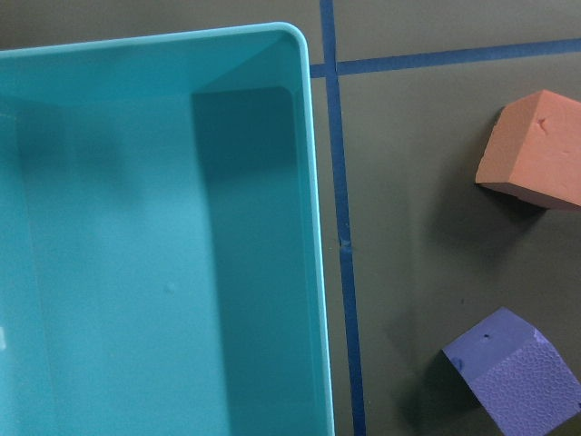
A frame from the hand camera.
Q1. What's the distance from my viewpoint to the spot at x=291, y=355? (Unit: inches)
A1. 13.5 inches

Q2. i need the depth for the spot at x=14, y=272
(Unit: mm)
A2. 325 millimetres

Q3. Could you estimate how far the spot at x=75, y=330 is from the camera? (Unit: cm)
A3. 34.6 centimetres

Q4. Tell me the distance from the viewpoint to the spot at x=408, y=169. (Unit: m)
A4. 0.326 metres

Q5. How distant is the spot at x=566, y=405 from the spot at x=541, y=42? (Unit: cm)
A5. 25.9 centimetres

